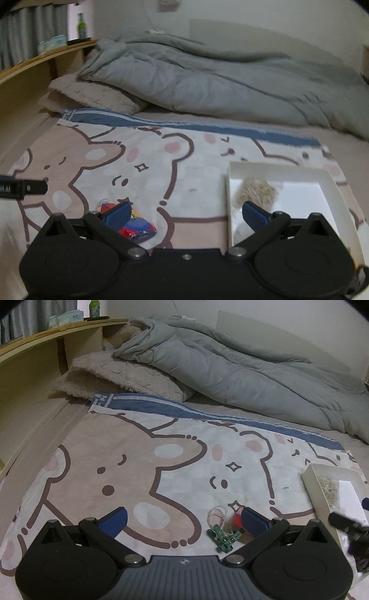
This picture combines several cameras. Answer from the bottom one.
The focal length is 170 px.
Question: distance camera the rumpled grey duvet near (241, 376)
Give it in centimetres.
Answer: 57 centimetres.

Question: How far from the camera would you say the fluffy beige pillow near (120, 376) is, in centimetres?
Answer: 45 centimetres.

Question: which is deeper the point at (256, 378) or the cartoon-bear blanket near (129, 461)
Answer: The point at (256, 378).

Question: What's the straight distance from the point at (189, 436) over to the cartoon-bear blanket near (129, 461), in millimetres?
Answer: 166 millimetres.

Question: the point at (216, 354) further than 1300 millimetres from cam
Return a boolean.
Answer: False

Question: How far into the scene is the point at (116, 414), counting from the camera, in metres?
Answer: 0.45 metres.

